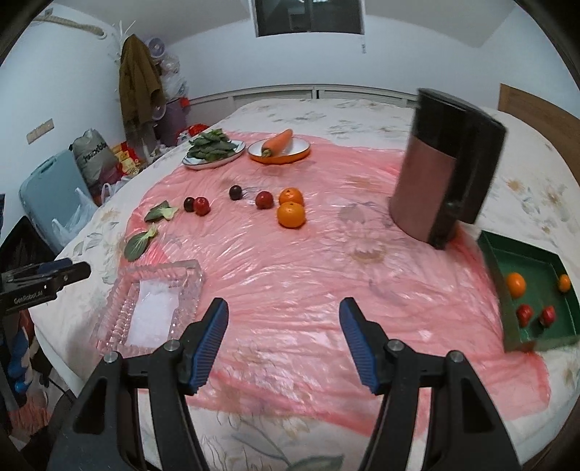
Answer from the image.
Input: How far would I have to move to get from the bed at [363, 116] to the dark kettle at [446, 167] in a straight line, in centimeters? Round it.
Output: 83 centimeters
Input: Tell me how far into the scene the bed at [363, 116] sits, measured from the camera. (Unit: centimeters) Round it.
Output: 89 centimeters
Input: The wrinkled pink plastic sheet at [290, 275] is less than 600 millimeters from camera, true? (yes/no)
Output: yes
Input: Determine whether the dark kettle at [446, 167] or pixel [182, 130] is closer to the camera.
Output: the dark kettle at [446, 167]
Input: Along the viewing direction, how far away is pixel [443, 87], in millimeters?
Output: 1201 millimeters
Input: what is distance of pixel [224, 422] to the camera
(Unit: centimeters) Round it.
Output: 14 centimeters
